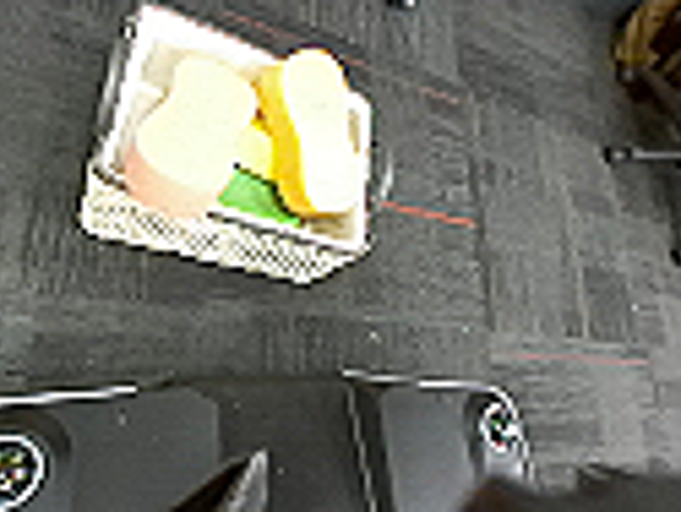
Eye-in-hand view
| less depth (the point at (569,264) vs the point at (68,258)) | The point at (68,258). |
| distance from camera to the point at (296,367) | 32 in. |
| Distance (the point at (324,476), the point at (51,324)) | 16 in. |
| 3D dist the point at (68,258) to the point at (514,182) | 41 in. |
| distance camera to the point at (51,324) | 25 in. |
